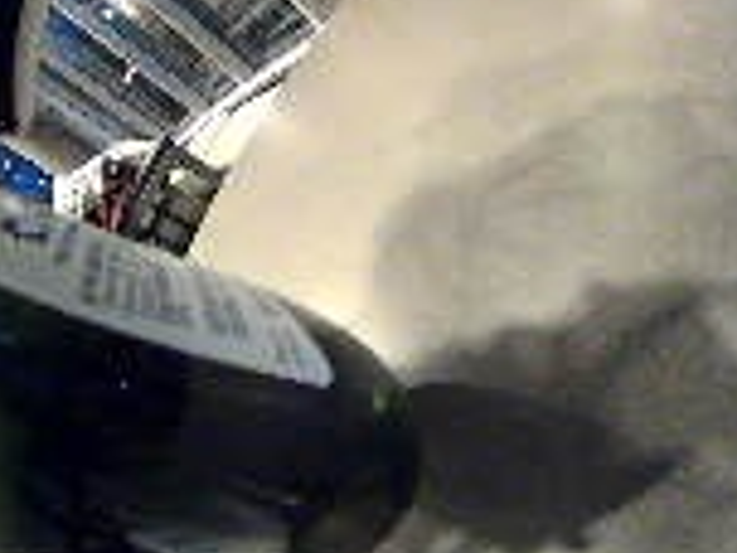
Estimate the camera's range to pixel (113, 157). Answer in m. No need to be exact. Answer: 1.18 m.
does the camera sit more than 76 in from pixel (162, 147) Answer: No.
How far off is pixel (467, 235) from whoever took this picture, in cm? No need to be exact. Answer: 13 cm.
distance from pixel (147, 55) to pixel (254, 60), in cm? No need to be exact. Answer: 113 cm.
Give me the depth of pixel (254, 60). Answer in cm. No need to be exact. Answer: 255 cm.
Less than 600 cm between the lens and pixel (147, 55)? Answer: Yes.
